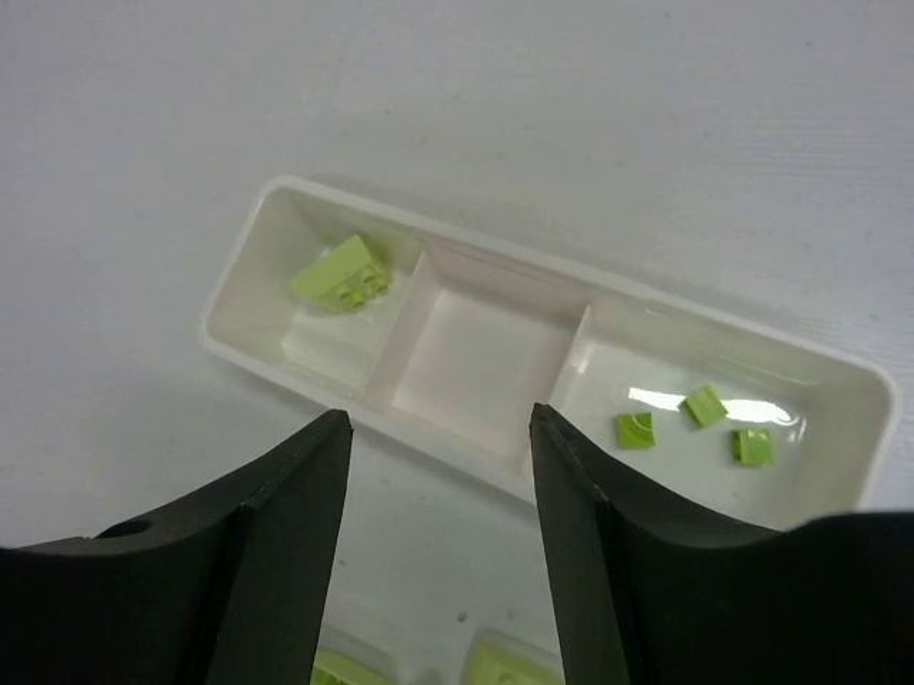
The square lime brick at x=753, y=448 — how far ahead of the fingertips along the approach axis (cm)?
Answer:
4.3 centimeters
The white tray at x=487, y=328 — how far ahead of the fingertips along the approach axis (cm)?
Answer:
12.1 centimeters
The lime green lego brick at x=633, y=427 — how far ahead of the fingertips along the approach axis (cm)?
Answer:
6.0 centimeters
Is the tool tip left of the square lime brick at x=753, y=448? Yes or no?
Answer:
yes
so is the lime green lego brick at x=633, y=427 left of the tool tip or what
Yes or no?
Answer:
no
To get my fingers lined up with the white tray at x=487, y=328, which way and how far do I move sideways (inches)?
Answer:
right 0.8 inches
